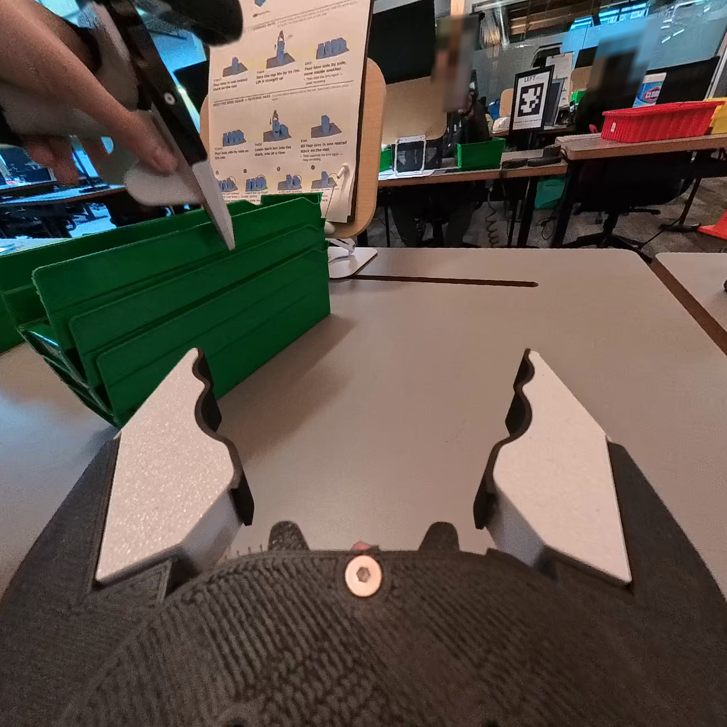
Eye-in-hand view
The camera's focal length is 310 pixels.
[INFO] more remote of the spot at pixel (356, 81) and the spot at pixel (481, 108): The spot at pixel (481, 108)
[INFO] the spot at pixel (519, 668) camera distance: 4.1 cm
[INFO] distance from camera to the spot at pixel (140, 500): 6.5 cm
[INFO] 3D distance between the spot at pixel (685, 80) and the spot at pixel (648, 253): 98.4 cm
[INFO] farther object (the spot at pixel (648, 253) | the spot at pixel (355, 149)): The spot at pixel (648, 253)
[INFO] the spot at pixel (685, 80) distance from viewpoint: 158.1 cm
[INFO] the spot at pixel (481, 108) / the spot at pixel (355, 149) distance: 178.1 cm
